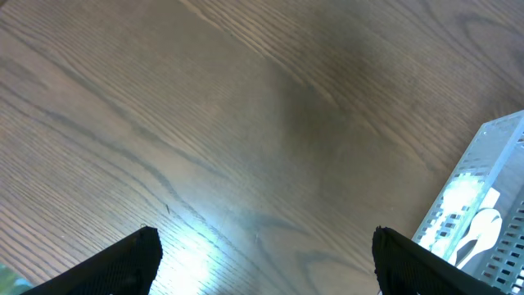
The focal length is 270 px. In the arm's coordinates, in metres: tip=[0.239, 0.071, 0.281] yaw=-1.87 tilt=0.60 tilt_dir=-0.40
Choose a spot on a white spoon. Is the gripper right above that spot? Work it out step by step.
White spoon: at (488, 238)
Going straight down, the gripper lands at: (249, 199)
Offset right in the image: about 0.343 m
Offset up in the image: about -0.052 m
Image right, in the arm's axes = (cos(yaw), sin(yaw)) = (cos(-1.87), sin(-1.87)) = (-0.295, -0.956)
Image up, in the arm's axes = (-sin(yaw), cos(yaw)) = (0.956, -0.295)
Move = offset right * image right + offset up * image up = 0.343 * (-0.295, -0.956) + (-0.052) * (0.956, -0.295) = (-0.151, -0.313) m
Goal = tip + move = (0.239, 0.071) + (-0.151, -0.313) = (0.088, -0.242) m
Distance to move = sqrt((-0.151)^2 + (-0.313)^2) = 0.348 m
Lined up (within 0.02 m)? 0.348 >= 0.02, so no
